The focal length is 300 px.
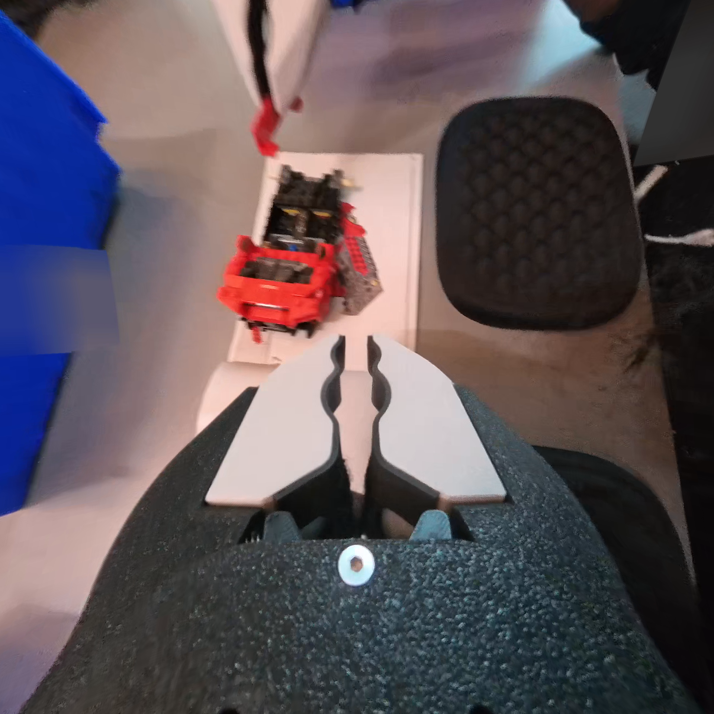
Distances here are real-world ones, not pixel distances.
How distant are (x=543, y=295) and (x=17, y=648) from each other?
14.76 inches

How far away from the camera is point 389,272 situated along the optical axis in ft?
0.711

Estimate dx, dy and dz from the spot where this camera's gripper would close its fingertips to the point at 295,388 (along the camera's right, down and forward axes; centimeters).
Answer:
(-1.9, 1.9, -5.0)

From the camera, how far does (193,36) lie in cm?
30.2

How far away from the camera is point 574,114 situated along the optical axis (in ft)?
0.713

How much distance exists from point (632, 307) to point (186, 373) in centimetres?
30.5

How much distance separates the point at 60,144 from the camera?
20.0cm

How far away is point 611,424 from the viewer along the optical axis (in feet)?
0.592

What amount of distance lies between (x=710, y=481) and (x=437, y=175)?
9.92 inches

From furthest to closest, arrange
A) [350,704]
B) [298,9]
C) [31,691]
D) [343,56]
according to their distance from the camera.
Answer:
[343,56]
[31,691]
[298,9]
[350,704]

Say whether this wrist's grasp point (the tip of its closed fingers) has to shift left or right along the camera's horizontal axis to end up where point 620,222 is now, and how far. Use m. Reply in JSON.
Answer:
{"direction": "right", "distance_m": 0.170}

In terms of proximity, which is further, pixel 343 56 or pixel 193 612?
pixel 343 56

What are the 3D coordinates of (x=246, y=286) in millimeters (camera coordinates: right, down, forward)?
(-68, -44, 186)

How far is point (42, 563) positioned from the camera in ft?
0.605

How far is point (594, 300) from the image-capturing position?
0.602ft

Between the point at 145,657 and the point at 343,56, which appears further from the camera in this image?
the point at 343,56

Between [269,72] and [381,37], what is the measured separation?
0.201m

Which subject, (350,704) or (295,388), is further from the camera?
(295,388)

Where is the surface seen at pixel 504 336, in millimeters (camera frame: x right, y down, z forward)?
(98, -13, 199)

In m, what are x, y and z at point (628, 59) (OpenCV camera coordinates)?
(0.217, -0.237, 0.239)

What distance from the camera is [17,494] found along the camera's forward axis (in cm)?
19.0

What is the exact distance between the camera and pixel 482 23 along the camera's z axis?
0.275 m

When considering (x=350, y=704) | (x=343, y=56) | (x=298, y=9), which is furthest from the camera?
(x=343, y=56)

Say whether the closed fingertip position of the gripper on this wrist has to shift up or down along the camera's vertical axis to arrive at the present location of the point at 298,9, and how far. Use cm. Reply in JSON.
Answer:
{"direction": "up", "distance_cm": 15.9}

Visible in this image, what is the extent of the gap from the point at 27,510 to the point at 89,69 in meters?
0.405

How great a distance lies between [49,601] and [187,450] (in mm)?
214

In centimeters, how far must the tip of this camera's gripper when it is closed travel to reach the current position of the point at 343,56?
30.2
